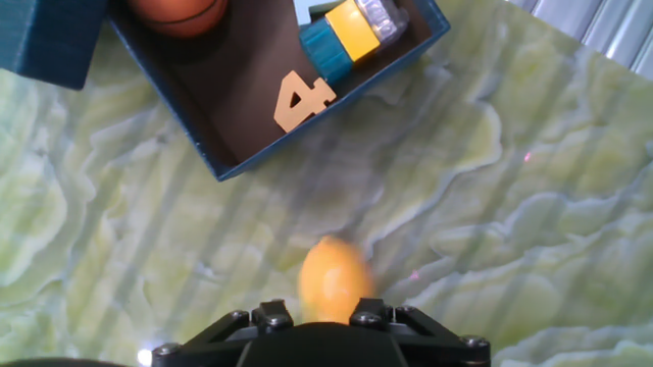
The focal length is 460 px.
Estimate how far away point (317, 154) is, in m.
0.313
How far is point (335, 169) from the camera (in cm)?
31.4
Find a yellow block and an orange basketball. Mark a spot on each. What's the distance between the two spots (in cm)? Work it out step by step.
Yellow block: at (345, 18), depth ≈ 27.6 cm
Orange basketball: at (180, 18), depth ≈ 25.9 cm
Difference across the image ≈ 9.3 cm
Depth difference = 27.6 − 25.9 = 1.7 cm
Total distance = √(difference across the image² + depth difference²) = √(9.3² + 1.7²) = 9.5 cm
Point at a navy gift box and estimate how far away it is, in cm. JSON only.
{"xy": [216, 72], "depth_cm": 30.6}
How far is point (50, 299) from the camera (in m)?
0.318
